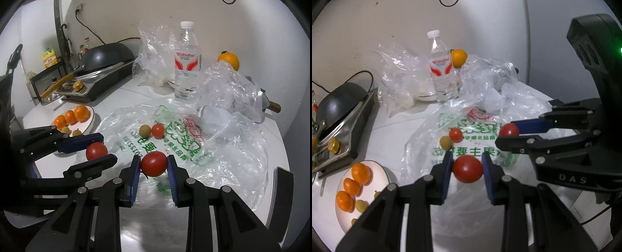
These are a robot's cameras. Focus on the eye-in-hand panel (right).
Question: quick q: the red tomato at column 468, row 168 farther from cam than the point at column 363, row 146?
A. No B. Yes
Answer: A. No

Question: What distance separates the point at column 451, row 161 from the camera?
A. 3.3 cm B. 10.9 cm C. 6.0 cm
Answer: B. 10.9 cm

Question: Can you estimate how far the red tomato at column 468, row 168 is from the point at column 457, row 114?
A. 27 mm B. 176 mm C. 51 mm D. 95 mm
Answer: B. 176 mm

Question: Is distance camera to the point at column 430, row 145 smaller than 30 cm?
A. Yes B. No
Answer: A. Yes

